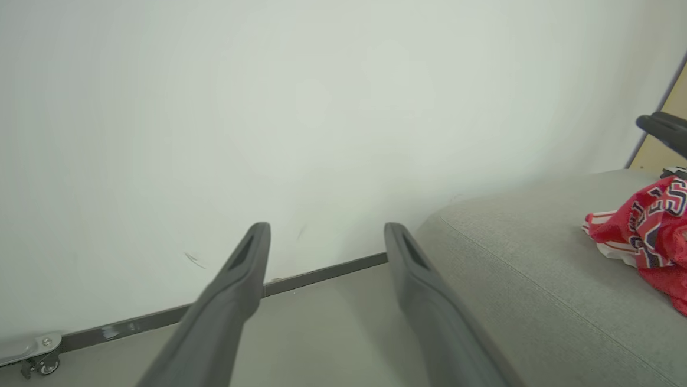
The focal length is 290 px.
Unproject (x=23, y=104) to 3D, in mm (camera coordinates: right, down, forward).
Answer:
(-519, -146, 425)

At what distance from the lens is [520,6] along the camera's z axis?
31.74 inches

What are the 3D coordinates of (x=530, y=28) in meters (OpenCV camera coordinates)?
(0.546, -0.484, 0.855)

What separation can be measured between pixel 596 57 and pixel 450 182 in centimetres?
76.5

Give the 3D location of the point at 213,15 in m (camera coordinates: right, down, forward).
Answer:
(-0.231, -0.317, 0.508)

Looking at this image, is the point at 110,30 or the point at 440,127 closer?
the point at 110,30

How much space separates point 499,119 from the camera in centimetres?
96.8

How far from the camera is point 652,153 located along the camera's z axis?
1288 mm

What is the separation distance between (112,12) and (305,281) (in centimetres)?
74.0

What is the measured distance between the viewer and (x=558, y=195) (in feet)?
2.19

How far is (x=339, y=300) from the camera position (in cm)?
82.8

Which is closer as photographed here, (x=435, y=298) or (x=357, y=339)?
(x=435, y=298)

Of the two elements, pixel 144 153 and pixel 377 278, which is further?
pixel 377 278

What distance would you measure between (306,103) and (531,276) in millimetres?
545

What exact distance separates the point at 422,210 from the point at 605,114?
1068 mm

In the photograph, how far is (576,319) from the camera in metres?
0.40

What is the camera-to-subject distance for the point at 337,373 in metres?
0.62

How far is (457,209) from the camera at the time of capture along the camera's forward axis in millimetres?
634

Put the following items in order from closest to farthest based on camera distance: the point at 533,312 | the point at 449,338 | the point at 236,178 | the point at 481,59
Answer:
the point at 449,338 < the point at 533,312 < the point at 236,178 < the point at 481,59

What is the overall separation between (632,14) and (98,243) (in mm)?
1889

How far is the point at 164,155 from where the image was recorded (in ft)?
1.81

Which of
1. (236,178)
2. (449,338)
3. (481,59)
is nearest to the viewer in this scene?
(449,338)

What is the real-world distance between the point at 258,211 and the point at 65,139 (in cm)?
38.3
